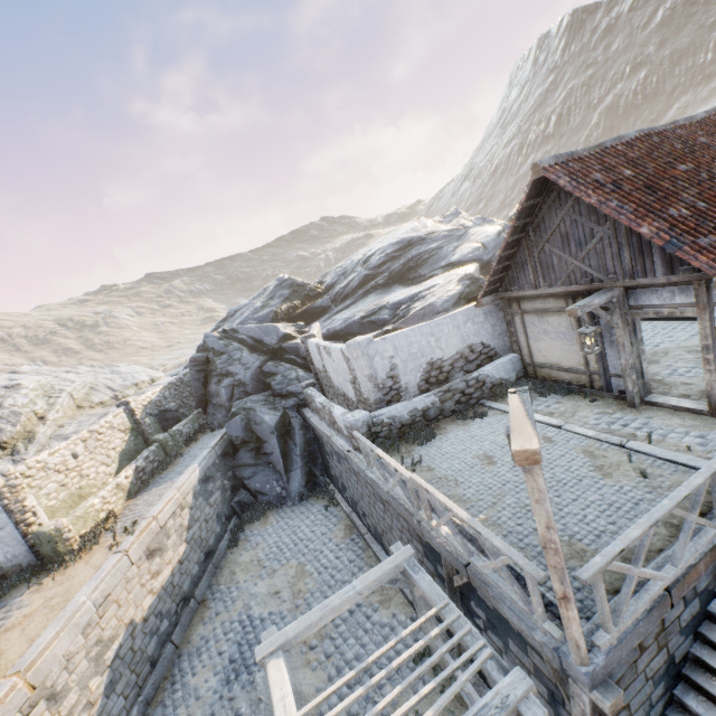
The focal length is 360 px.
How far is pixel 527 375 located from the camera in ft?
38.2

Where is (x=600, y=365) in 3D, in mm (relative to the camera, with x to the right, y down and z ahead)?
(6211, 186, 9180)

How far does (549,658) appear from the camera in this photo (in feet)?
15.3

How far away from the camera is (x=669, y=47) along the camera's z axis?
221 ft

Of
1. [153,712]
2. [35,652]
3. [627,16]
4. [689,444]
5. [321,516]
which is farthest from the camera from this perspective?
[627,16]

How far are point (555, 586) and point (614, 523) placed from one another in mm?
2760

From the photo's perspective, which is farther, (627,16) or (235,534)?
(627,16)

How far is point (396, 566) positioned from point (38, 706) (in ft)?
25.2

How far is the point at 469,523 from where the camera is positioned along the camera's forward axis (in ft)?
17.6

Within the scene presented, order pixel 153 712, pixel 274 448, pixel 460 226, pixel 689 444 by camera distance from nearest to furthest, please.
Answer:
pixel 689 444 < pixel 153 712 < pixel 274 448 < pixel 460 226

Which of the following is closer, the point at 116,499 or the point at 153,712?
the point at 153,712

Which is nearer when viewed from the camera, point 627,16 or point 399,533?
point 399,533

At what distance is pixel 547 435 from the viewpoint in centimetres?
868

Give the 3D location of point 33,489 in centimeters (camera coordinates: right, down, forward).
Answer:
(-1034, 418, 1139)

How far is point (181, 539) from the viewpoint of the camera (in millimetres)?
12281

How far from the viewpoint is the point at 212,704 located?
28.4 feet

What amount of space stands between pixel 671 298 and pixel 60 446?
18322 millimetres

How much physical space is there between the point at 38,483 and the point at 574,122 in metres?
106

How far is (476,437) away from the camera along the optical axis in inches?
380

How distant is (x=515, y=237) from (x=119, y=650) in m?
14.5

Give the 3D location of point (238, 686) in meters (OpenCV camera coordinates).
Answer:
(-2.95, 8.12, 8.85)

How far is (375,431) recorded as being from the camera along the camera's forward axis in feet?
35.5

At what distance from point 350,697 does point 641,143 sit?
12317 mm
